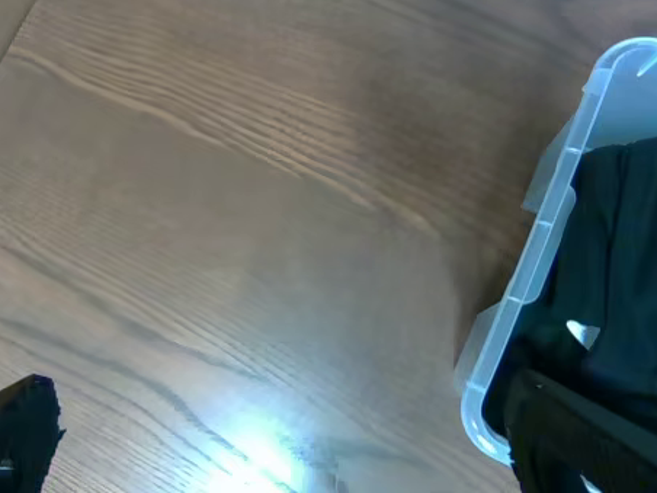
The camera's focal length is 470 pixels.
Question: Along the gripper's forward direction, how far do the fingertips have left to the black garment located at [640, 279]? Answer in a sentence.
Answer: Measured along the approach axis, the fingertips are short of the black garment located at [640, 279] by 22 cm.

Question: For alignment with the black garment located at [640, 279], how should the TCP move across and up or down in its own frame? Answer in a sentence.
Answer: The sideways and vertical offset from the gripper's axis to the black garment located at [640, 279] is 26 cm right and 11 cm down.

